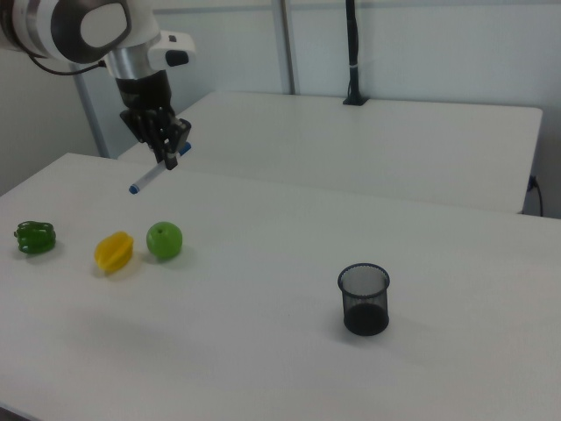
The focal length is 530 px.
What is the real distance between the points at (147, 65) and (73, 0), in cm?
14.5
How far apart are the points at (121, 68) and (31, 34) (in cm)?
13.0
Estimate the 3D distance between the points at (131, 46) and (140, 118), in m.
0.136
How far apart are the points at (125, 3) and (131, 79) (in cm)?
11.8
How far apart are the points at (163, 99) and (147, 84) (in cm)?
3.7
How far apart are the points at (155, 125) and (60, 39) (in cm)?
22.2
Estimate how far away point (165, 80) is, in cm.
79.6
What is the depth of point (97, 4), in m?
0.637
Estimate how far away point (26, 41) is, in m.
0.660
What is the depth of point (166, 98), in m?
0.806
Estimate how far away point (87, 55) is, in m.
0.657
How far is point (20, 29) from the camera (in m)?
0.651
